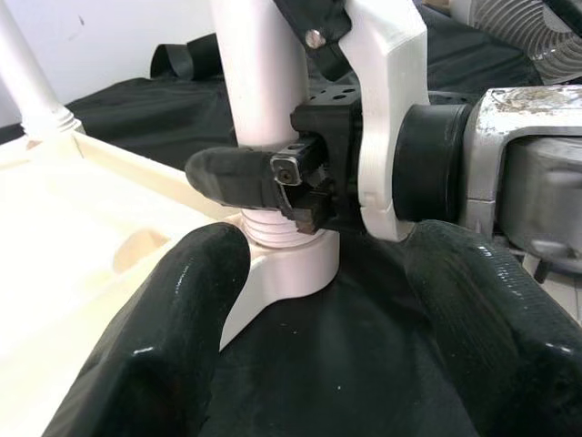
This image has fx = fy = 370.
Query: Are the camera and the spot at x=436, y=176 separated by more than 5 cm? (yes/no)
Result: yes
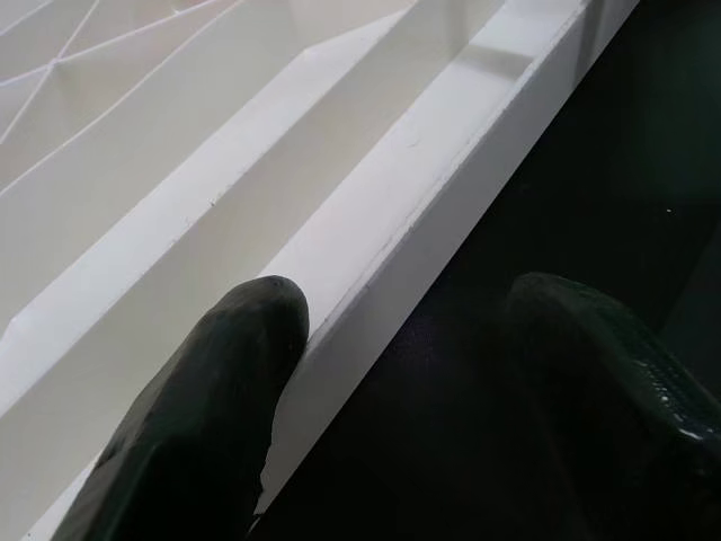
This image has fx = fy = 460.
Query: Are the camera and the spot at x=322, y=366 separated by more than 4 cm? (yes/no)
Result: yes
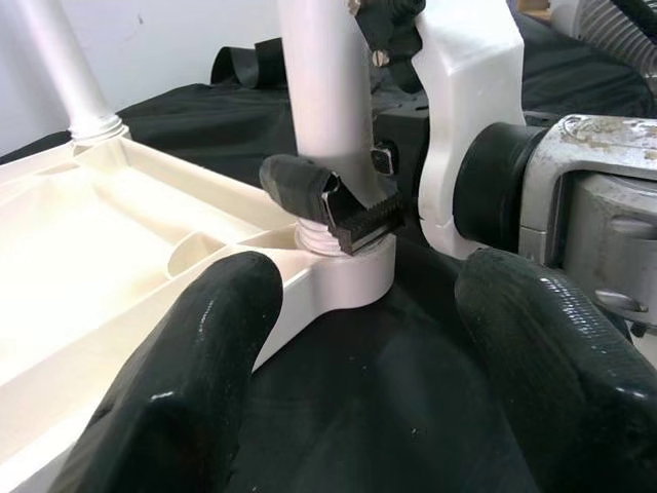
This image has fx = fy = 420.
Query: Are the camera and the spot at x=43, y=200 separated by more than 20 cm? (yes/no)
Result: yes
